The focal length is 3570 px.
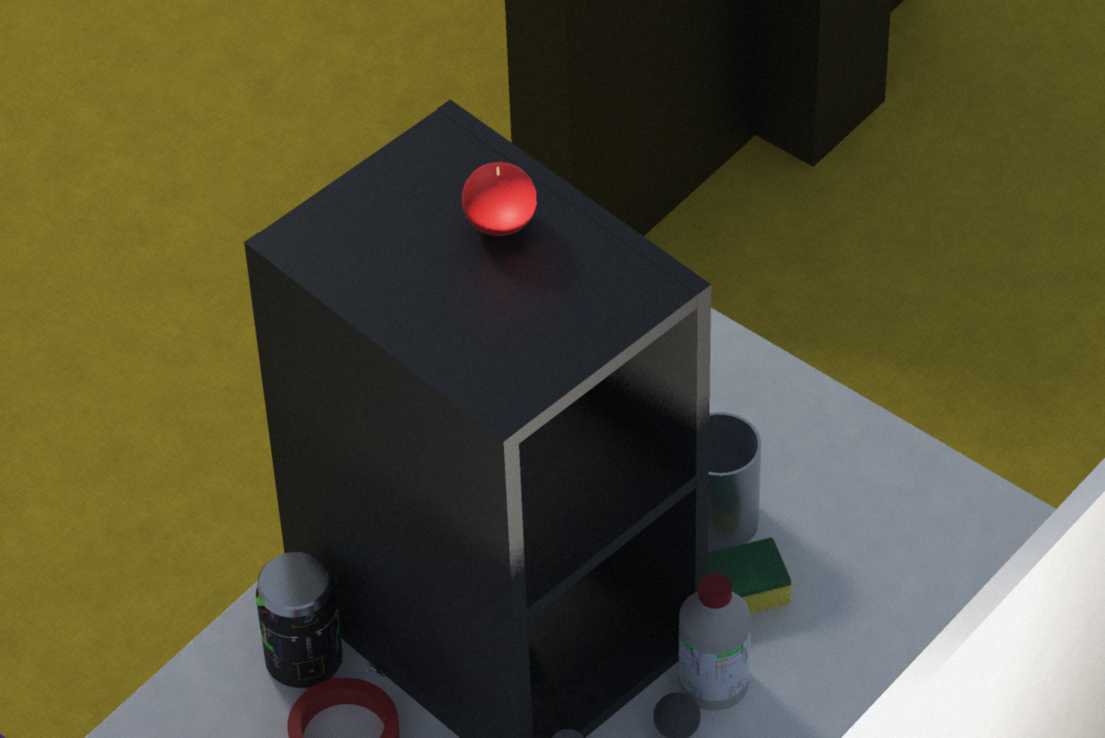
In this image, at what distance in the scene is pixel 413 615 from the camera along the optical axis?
3.17 metres

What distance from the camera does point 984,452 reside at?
4.34m

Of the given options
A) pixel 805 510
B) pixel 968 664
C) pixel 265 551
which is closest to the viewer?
pixel 968 664

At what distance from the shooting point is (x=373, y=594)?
3.21 metres

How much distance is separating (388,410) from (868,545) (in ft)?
2.01

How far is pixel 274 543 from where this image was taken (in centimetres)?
427.3

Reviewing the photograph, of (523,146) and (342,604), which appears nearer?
(342,604)

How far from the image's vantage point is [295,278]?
116.79 inches

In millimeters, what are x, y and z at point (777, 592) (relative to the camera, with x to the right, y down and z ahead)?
(209, 207, 3315)

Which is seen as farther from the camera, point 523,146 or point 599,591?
point 523,146

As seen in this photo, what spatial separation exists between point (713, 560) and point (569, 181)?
44.02 inches

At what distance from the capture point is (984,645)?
9.407ft

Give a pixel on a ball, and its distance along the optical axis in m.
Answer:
(677, 715), 3.206 m

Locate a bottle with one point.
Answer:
[715, 645]

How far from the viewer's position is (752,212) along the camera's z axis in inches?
181.79

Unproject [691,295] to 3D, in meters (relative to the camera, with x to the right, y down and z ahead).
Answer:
(0.114, -0.061, 2.944)

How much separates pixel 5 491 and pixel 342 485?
51.38 inches

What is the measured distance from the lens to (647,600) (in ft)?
10.90

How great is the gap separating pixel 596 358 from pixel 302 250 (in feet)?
0.90
